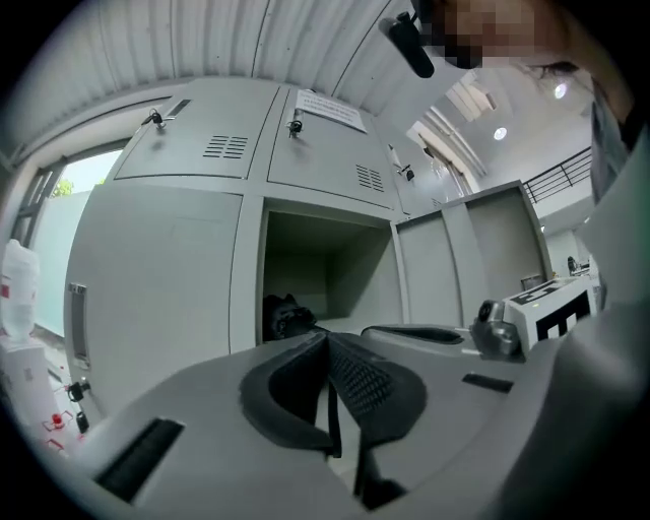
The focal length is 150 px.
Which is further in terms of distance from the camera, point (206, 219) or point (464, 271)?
point (464, 271)

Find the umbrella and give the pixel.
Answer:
[286,316]

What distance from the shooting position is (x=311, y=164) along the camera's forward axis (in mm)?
252

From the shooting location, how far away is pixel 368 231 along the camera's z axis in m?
0.393

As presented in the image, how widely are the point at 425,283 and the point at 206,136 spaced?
0.475m

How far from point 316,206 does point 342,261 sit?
0.301 metres

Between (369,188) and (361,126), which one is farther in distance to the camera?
(361,126)

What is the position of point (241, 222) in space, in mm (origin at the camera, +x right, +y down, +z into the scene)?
(-110, -48, 182)

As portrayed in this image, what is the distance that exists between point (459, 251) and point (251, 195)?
1.080 feet

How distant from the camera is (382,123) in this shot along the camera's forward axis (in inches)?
17.26

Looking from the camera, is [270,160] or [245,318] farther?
[270,160]

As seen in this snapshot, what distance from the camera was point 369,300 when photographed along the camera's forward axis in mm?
372

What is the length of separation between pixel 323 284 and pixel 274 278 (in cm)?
19.6

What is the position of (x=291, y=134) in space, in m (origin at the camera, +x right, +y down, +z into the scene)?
(-0.068, -0.253, 0.254)

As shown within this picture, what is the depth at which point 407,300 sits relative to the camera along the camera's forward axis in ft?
0.858

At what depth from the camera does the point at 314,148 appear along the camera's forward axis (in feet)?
0.874

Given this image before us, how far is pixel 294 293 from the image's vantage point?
56.4 cm

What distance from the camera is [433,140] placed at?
9.863 ft
